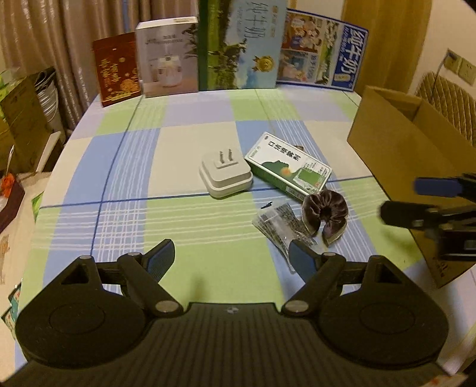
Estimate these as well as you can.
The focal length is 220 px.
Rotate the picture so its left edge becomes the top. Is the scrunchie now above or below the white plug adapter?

below

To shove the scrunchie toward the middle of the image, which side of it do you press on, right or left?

right

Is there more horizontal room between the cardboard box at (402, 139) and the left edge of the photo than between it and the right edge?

yes

